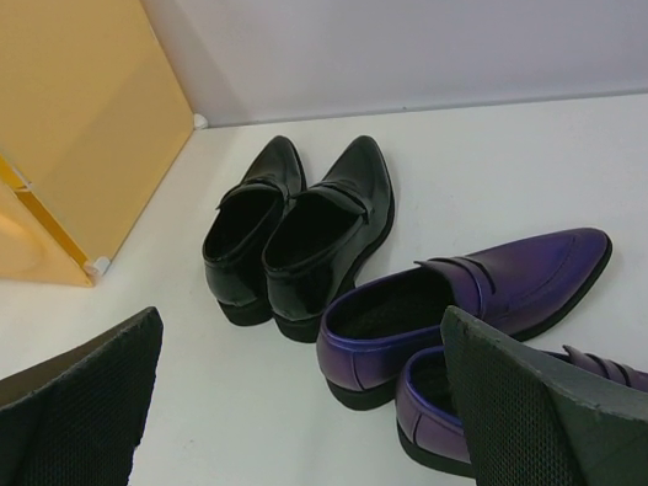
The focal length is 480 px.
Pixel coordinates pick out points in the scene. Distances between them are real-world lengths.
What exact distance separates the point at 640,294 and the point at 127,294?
1.908 ft

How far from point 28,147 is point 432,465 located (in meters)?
0.539

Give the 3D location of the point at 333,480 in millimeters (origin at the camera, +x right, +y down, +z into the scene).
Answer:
(8, 205, 410)

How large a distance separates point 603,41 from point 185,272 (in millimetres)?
633

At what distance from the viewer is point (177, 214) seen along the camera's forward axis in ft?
2.329

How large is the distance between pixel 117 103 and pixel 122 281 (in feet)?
0.832

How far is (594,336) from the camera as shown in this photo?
450mm

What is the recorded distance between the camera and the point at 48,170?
56.3cm

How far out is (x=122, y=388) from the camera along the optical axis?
114 mm

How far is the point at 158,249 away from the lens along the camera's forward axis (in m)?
0.667

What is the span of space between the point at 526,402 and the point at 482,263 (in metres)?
0.360

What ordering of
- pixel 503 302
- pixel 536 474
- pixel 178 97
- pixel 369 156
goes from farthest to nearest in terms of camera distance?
pixel 178 97
pixel 369 156
pixel 503 302
pixel 536 474

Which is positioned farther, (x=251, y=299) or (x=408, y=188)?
(x=408, y=188)

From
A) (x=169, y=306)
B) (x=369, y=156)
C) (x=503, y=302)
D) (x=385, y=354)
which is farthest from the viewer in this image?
(x=369, y=156)

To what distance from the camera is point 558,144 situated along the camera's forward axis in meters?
0.636

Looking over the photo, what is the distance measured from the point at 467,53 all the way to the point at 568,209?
283 mm

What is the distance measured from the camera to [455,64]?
71.6 cm

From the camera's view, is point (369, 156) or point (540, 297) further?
point (369, 156)

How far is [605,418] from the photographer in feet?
0.225

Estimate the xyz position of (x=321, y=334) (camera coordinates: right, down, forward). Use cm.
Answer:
(-0.2, 7.6, 40.1)

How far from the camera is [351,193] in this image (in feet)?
1.773

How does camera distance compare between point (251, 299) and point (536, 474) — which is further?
point (251, 299)

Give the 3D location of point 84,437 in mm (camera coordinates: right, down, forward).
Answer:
(-49, 39, 94)
